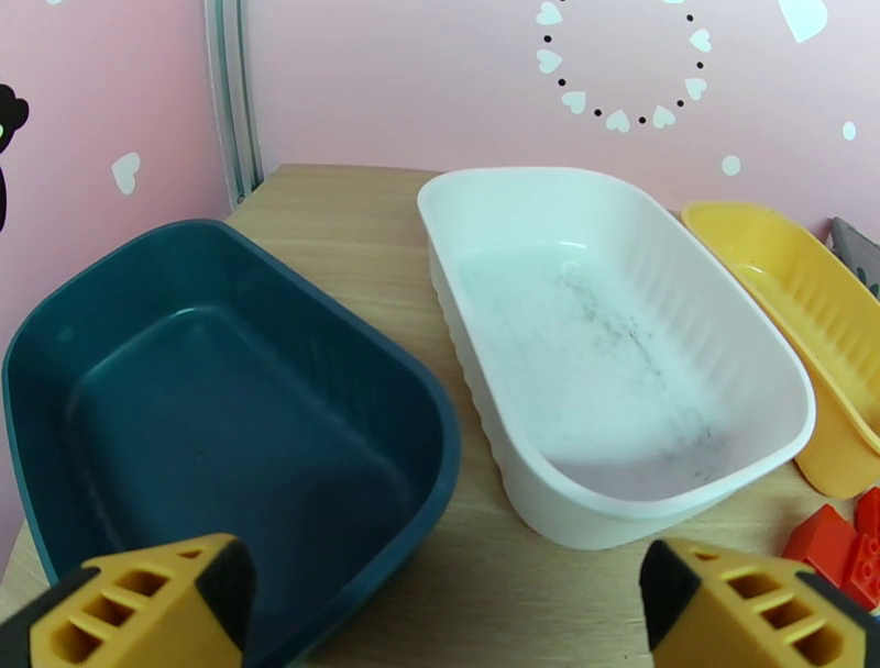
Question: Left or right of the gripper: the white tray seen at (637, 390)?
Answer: right

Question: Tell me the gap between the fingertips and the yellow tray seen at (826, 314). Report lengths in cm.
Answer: 37.6 centimetres

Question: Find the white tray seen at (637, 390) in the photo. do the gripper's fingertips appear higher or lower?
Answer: lower

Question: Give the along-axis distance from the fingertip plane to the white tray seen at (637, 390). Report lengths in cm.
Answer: 14.7 centimetres

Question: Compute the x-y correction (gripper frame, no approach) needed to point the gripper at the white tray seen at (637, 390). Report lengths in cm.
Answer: right: 10.9 centimetres, down: 5.2 centimetres

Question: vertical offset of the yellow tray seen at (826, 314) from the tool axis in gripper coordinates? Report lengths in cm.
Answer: down: 2.2 centimetres

